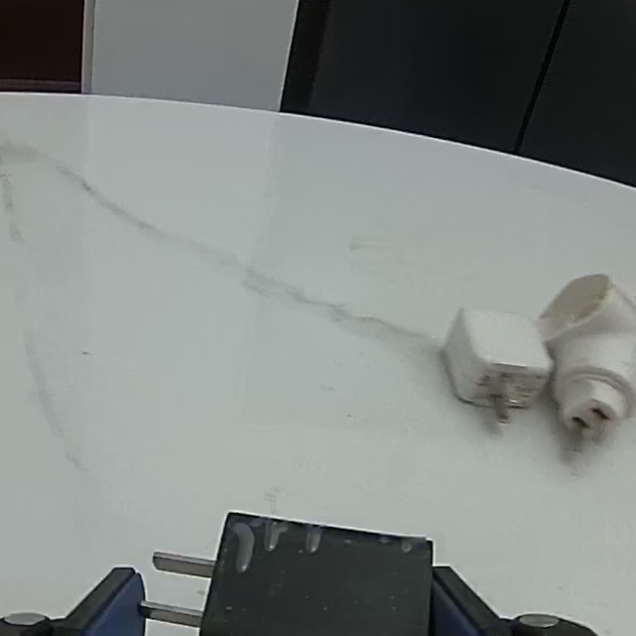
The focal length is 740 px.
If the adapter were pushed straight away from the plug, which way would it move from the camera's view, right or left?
right
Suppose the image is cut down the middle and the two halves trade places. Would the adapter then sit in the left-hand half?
yes
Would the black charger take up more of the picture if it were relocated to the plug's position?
no
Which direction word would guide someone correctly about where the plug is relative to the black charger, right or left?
right
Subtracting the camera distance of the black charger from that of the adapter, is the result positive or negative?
positive
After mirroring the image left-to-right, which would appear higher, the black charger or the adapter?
the adapter
